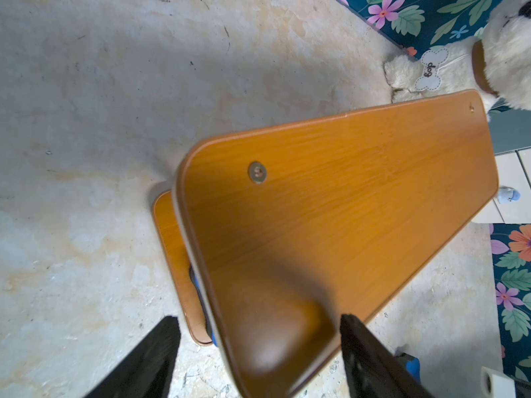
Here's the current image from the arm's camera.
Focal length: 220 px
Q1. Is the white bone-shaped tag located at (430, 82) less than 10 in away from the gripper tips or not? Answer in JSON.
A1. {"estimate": false}

